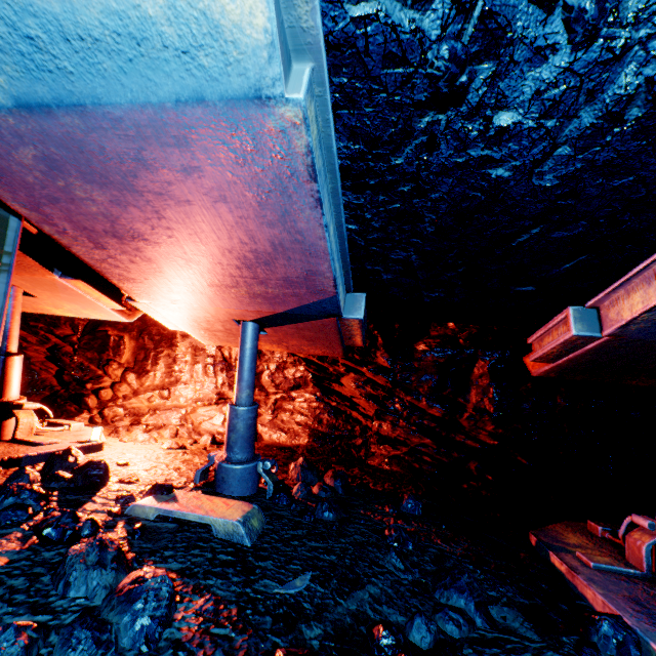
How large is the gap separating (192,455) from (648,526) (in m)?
4.10

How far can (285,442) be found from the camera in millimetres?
4879

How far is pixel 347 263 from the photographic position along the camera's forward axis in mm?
2104

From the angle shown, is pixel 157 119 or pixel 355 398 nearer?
pixel 157 119

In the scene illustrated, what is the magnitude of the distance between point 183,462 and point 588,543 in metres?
3.76

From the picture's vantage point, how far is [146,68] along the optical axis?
1.01 metres

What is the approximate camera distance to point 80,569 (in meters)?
1.45

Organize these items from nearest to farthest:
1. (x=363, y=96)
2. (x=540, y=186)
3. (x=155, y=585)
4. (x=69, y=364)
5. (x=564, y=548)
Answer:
(x=363, y=96)
(x=155, y=585)
(x=540, y=186)
(x=564, y=548)
(x=69, y=364)

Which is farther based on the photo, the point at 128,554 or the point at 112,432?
the point at 112,432

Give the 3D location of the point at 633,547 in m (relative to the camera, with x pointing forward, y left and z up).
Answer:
(2.33, -2.17, -1.56)

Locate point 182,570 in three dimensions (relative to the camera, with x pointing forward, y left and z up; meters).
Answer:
(1.65, 0.73, -1.22)

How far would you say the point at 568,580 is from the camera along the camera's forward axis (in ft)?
7.29

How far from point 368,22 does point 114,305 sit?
352 cm

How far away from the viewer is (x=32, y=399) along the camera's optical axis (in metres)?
5.65

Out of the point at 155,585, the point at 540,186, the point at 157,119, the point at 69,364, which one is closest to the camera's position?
the point at 157,119

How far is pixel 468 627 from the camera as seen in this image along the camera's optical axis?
166cm

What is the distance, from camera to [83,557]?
4.95ft

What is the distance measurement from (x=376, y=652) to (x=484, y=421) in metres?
3.58

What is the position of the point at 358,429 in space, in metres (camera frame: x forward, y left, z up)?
(4.77, -0.44, -1.48)

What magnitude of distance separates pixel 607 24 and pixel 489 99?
1.17 feet

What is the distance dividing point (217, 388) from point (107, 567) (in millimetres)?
3733

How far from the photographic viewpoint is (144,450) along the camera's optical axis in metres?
3.80
